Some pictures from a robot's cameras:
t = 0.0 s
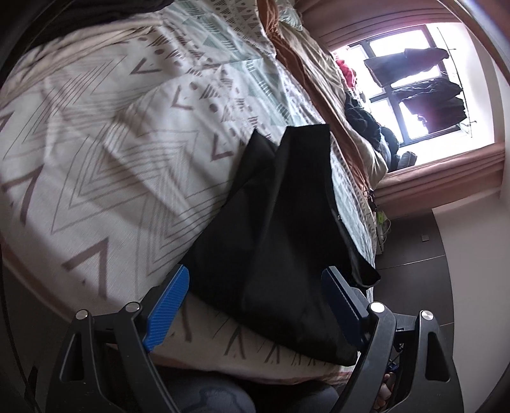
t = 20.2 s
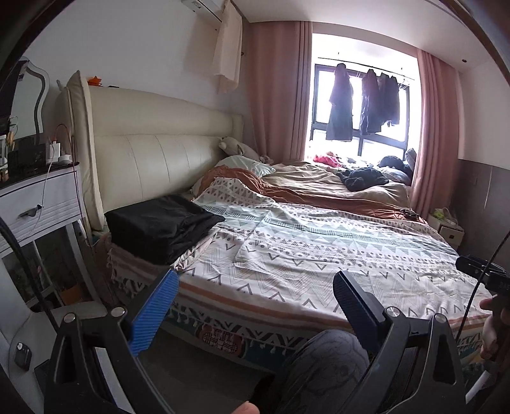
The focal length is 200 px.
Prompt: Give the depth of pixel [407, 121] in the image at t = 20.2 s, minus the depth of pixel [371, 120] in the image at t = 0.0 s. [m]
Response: 0.797

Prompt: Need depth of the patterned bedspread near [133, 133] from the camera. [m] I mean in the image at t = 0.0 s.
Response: 0.141

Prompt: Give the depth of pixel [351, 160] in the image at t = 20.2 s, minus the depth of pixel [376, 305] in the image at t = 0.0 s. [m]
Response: 2.034

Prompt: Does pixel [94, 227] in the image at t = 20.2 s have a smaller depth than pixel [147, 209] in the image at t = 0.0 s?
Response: no

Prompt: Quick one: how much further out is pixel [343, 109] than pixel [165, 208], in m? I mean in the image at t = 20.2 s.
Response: 1.252

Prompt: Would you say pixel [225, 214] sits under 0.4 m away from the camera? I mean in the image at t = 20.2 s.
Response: no

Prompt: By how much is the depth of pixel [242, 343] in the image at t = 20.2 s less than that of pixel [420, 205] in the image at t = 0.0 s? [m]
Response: 1.018

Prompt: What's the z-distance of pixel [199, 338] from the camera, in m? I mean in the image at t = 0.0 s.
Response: 0.149

